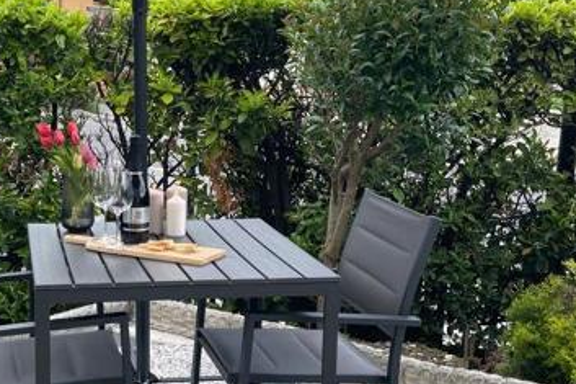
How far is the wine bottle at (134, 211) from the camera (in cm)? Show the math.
Edge pixels: (134, 169), (134, 244)
Actual size ~ 23.4 cm
Apparent size = 244 - 169 = 75 px
Focal length ~ 930 px
Depth = focal length * actual size / apparent size = 930 * 23.4 / 75 = 290.2 cm
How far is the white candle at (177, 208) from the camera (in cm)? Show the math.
Edge pixels: (177, 185), (174, 239)
Actual size ~ 17.3 cm
Apparent size = sqrt((177 - 174)**2 + (239 - 185)**2) = 54 px
Depth = focal length * actual size / apparent size = 930 * 17.3 / 54 = 297.9 cm
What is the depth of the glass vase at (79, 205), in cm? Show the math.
Edge pixels: (77, 168), (78, 233)
Actual size ~ 21.0 cm
Apparent size = sqrt((78 - 77)**2 + (233 - 168)**2) = 65 px
Depth = focal length * actual size / apparent size = 930 * 21.0 / 65 = 300.5 cm
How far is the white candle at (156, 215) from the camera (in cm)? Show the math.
Edge pixels: (156, 188), (156, 237)
Actual size ~ 15.8 cm
Apparent size = 237 - 188 = 49 px
Depth = focal length * actual size / apparent size = 930 * 15.8 / 49 = 299.9 cm
